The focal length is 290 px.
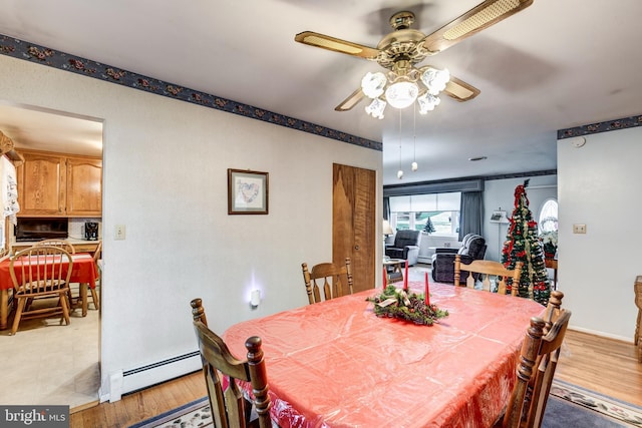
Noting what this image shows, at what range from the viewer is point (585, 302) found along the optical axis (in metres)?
3.34

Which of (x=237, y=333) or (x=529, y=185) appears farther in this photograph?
(x=529, y=185)

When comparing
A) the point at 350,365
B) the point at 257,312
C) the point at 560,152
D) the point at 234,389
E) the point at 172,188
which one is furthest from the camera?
the point at 560,152

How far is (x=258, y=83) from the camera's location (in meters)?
2.33

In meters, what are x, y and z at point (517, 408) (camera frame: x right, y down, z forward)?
(0.62, 0.62, 0.93)

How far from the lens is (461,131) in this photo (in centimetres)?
355

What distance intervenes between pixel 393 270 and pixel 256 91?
4.76m

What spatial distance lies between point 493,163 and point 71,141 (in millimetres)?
6910

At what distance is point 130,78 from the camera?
2.15 meters

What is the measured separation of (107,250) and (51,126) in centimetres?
244

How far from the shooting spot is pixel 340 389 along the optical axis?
3.12 ft

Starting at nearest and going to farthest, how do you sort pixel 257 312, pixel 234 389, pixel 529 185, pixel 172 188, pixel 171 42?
1. pixel 234 389
2. pixel 171 42
3. pixel 172 188
4. pixel 257 312
5. pixel 529 185

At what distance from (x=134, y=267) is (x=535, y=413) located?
2426 millimetres

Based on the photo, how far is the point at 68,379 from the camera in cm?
232

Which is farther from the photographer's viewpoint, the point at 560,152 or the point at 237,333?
the point at 560,152

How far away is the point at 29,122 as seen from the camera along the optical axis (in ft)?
10.7

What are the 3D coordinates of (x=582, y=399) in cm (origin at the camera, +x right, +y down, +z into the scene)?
(187, 133, 210)

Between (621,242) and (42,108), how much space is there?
5238 mm

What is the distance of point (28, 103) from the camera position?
1821 millimetres

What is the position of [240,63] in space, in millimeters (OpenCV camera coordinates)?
(-560, -1044, 2029)

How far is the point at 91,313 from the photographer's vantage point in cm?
392

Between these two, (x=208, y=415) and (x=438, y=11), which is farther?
(x=208, y=415)

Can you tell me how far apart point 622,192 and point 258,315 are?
13.2 ft
